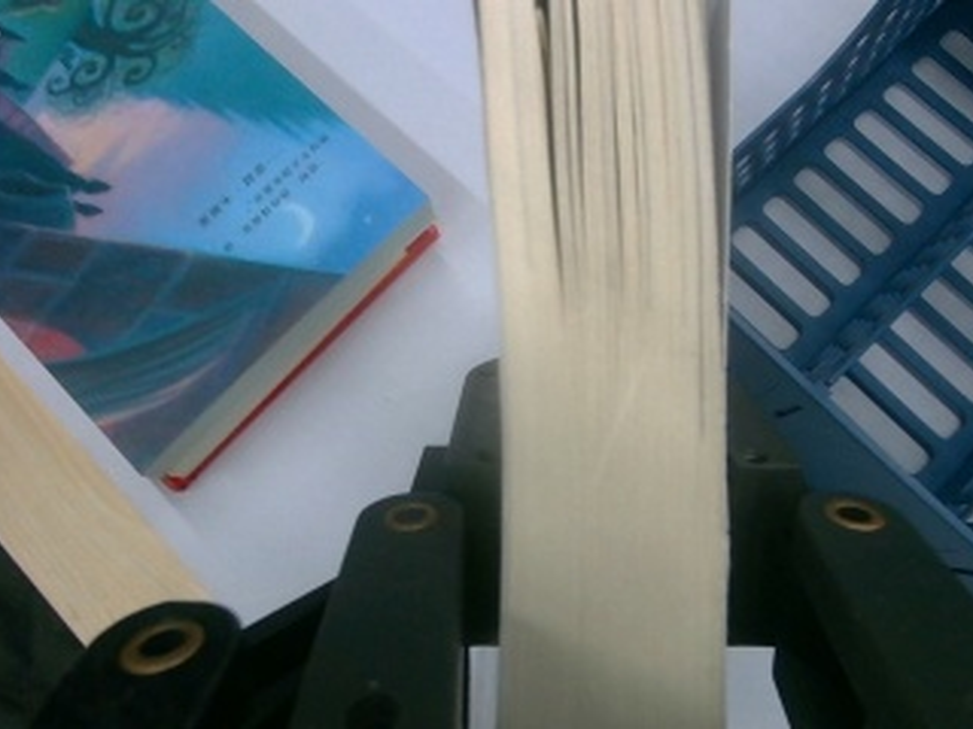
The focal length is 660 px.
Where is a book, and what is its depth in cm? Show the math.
Location: (159, 205)
Edge pixels: (0, 311), (267, 50)
Size in pixels = √((267 − 0)² + (311 − 50)²) = 373 px
Physical size ≈ 16.7 cm
Depth = focal length × physical size ÷ size in pixels = 660 × 16.7 ÷ 373 = 29.5 cm
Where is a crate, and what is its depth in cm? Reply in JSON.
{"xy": [956, 247], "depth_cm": 23.7}
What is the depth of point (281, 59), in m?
0.36
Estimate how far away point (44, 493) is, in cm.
32.9
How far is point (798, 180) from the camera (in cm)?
34.0
